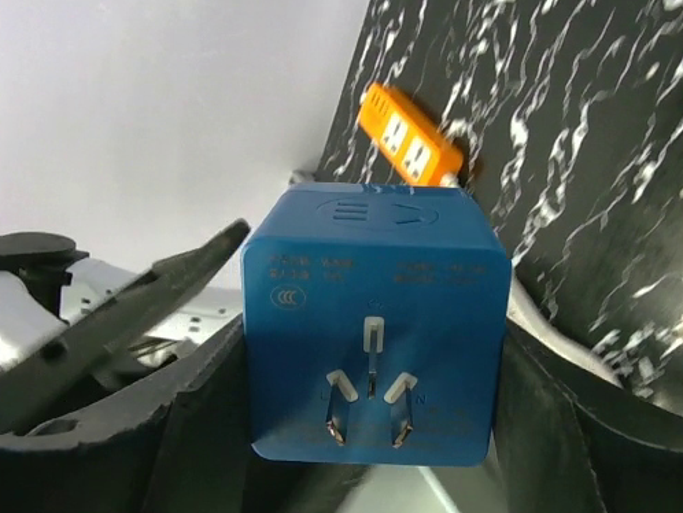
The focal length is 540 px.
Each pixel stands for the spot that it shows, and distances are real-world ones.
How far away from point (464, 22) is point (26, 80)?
0.49 m

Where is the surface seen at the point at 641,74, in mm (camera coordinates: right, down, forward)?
(215, -131, 368)

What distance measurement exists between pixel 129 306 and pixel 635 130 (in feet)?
1.16

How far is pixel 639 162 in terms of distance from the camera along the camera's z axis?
0.37 metres

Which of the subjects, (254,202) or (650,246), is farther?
(254,202)

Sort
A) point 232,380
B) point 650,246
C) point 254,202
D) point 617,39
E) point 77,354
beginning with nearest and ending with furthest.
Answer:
point 232,380, point 77,354, point 650,246, point 617,39, point 254,202

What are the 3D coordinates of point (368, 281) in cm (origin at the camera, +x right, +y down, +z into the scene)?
(0.6, 0.6, 11.9)

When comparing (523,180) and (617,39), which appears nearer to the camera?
(617,39)

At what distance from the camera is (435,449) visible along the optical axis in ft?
0.43

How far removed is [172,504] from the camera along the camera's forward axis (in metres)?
0.09

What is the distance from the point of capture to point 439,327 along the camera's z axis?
12.0cm

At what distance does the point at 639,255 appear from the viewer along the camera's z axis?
14.43 inches

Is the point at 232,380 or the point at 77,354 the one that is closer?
the point at 232,380

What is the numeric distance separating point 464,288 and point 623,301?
1.034ft

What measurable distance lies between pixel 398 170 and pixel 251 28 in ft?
0.91

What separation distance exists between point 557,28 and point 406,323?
0.41 meters

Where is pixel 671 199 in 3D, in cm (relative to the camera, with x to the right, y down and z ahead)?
(22.5, -3.9, 34.8)

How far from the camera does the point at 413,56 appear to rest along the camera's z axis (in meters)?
0.60

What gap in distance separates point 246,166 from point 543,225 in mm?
487

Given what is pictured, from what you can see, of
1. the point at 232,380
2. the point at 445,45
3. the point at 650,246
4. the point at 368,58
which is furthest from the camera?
the point at 368,58

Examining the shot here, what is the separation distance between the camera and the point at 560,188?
1.395ft

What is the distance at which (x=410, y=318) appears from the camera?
0.12m

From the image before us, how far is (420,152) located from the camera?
532 mm
